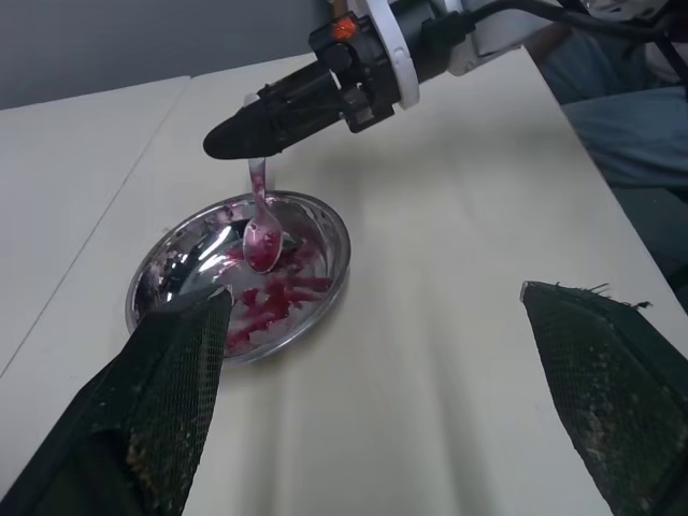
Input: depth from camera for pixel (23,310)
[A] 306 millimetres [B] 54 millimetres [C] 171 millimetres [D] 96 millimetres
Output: [A]
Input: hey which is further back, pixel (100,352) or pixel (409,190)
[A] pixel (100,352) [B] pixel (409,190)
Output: [B]
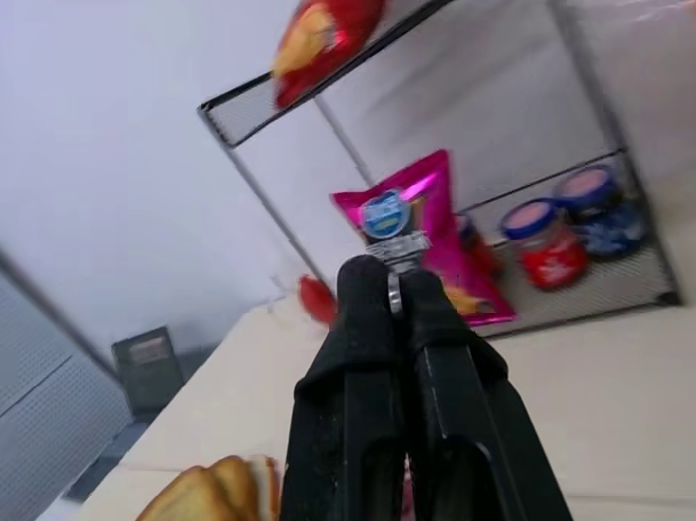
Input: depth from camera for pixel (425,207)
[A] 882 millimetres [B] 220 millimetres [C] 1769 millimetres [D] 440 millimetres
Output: [D]
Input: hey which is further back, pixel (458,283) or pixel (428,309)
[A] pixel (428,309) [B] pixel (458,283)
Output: [B]
